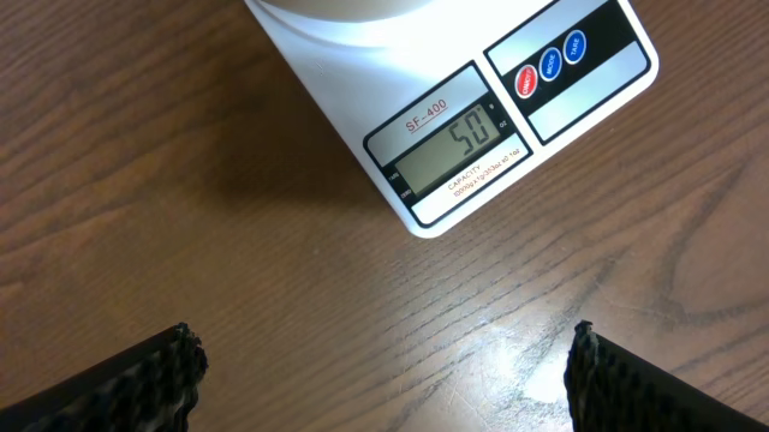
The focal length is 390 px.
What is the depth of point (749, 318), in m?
0.21
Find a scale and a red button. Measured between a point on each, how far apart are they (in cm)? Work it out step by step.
Scale: at (458, 85), depth: about 19.0 cm
Red button: at (526, 77), depth: about 19.1 cm
Gap in the image plane: about 3.4 cm
Depth gap = 19.1 - 19.0 = 0.1 cm
Straight-line distance = sqrt(gap in the image plane^2 + depth gap^2) = sqrt(3.4^2 + 0.1^2) = 3.4 cm
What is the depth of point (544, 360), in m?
0.22
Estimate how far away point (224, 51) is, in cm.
21.3
